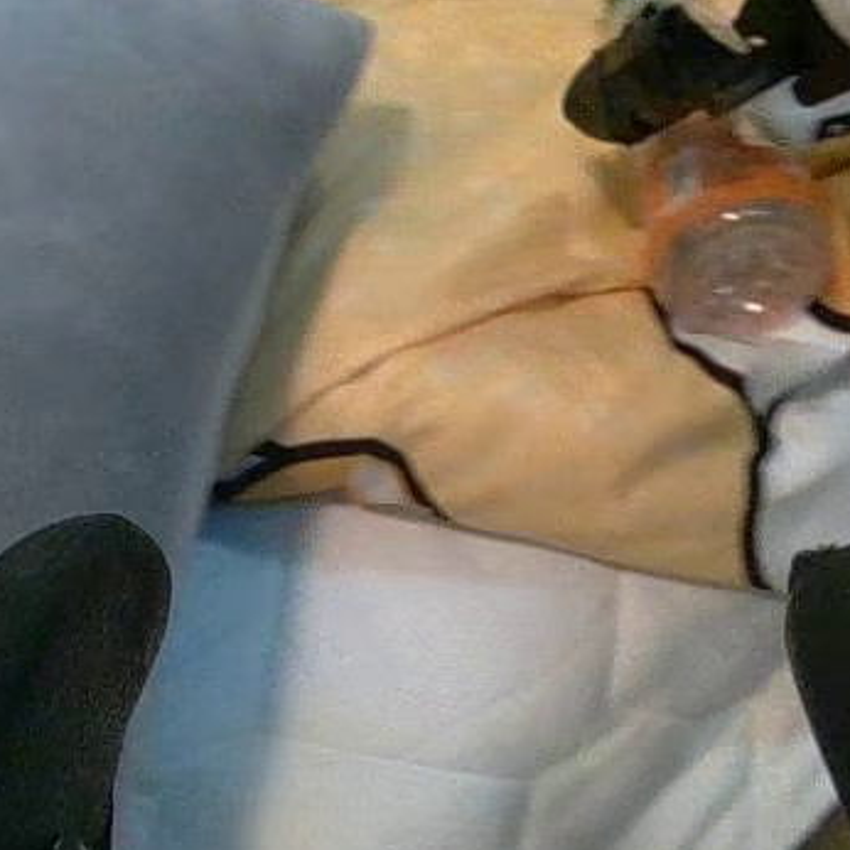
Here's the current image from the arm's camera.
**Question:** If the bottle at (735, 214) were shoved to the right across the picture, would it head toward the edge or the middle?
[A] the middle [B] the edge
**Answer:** [B]

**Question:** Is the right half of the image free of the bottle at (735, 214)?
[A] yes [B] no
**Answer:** [B]

